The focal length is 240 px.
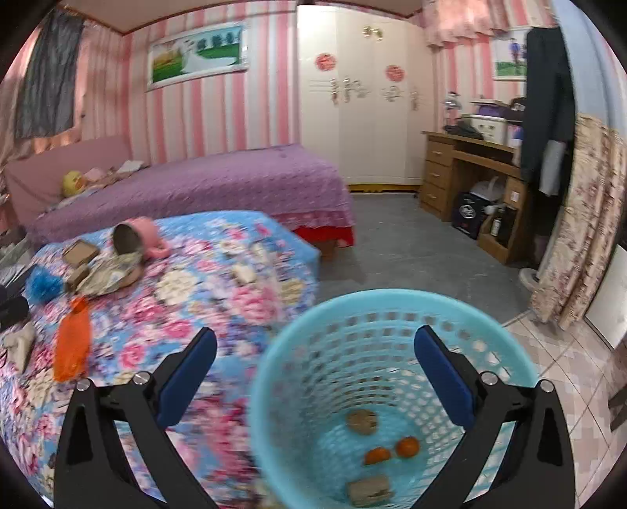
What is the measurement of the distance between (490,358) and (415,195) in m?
2.591

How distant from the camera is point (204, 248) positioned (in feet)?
1.115

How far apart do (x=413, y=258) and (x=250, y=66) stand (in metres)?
2.709

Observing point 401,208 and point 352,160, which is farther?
point 352,160

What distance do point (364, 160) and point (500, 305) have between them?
194.2 centimetres

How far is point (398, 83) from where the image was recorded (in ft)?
6.437

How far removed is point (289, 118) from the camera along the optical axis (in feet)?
8.262

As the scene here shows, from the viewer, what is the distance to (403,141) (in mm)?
2290

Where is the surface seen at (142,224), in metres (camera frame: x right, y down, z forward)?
(-0.267, -0.050, 0.306)

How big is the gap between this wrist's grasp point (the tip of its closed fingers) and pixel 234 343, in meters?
0.108

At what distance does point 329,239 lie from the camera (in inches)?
44.21

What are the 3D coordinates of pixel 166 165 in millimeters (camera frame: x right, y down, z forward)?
(-1530, -956, 2034)

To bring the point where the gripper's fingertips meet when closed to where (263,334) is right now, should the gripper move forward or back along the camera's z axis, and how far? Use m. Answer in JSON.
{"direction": "forward", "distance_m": 0.098}

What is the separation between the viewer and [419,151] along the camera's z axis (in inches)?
93.13

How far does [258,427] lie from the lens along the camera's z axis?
0.125 m

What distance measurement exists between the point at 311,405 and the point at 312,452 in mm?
97

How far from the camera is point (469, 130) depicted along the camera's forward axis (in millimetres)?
1427

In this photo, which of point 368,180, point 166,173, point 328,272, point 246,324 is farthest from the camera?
point 368,180

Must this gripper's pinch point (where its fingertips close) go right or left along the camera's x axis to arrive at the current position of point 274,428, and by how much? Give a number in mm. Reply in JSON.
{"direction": "left", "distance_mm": 29}

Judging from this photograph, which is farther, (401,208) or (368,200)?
(368,200)

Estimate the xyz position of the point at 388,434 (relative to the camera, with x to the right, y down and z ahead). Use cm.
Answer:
(11.8, 28.1, 29.3)

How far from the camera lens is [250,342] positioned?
0.206 m

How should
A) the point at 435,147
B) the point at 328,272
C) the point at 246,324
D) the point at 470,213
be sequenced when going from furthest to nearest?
the point at 435,147, the point at 470,213, the point at 328,272, the point at 246,324

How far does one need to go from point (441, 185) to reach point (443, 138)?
40.7cm

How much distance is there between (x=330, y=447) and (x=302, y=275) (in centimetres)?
29.7

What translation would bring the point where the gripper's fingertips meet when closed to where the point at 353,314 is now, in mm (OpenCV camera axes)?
(41, 24, 120)
